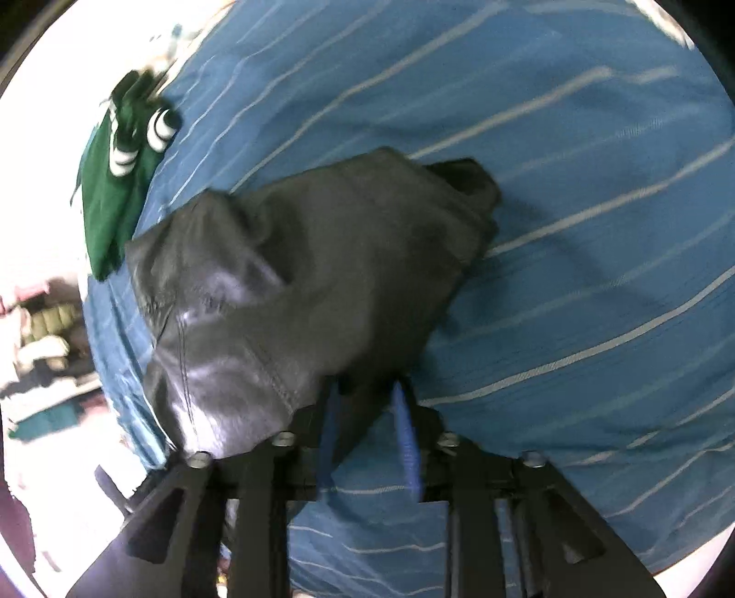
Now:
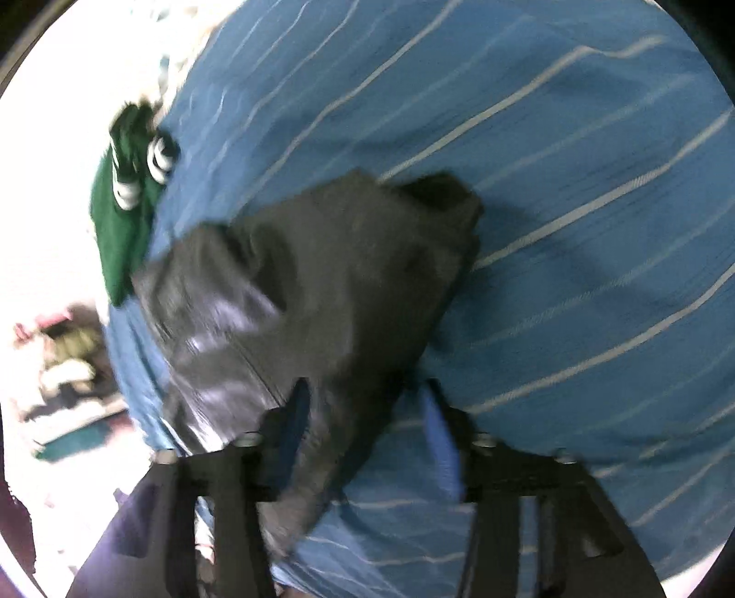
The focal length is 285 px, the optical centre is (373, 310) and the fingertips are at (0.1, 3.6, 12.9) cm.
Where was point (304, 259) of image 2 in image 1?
[318, 231]
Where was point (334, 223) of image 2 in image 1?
[358, 195]
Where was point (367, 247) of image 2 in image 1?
[391, 221]
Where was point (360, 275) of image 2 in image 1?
[382, 248]
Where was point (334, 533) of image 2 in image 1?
[319, 521]
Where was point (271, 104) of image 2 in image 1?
[290, 80]
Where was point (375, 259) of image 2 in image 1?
[399, 233]
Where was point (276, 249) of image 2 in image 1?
[286, 221]
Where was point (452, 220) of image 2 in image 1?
[474, 204]
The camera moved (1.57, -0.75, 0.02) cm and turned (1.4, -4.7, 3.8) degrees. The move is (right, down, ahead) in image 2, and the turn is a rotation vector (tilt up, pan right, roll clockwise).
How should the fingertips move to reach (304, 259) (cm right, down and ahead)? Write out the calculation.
Same point in image 1: (318, 231)
Lens distortion: small
Corrected for the turn = (318, 231) rotated by (-1.4, 4.7, -3.8) degrees = (337, 242)
Parallax in x = 337 − 304 = 33 px
Pixels from centre = 337 − 373 = -36 px
Depth = (focal length × move right − pixels from centre × move ahead) ÷ parallax = (285 × 1.57 − (-36) × 0.02) ÷ 33 = (447.45 − (-0.72)) ÷ 33 = 448.17 ÷ 33 = 13.6 cm
Right of the camera = (x − centre x) × depth ÷ focal length = (304 − 373) × 13.6 ÷ 285 = -3.3 cm
Down from the camera = (y − centre y) × depth ÷ focal length = (259 − 310) × 13.6 ÷ 285 = -2.4 cm
From the fingertips = (right, down, depth) − fingertips = (-3.3, -2.4, 13.6) − (0.1, 3.6, 12.9) = (-3.4, -6.0, 0.7) cm
Would closing now pinch that exact spot? no
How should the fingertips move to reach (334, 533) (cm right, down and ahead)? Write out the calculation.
Same point in image 1: (319, 521)
Lens distortion: large, but it mostly cancels out here
Corrected for the turn = (319, 521) rotated by (-1.4, 4.7, -3.8) degrees = (356, 532)
Parallax in x = 356 − 334 = 22 px
Pixels from centre = 356 − 373 = -17 px
Depth = (focal length × move right − pixels from centre × move ahead) ÷ parallax = (285 × 1.57 − (-17) × 0.02) ÷ 22 = (447.45 − (-0.34)) ÷ 22 = 447.79 ÷ 22 = 20.4 cm
Right of the camera ≈ -3.6 cm
Down from the camera ≈ 20.8 cm
From the fingertips = (right, down, depth) − fingertips = (-3.6, 20.8, 20.4) − (0.1, 3.6, 12.9) = (-3.7, 17.2, 7.5) cm
Would closing now pinch that exact spot? no
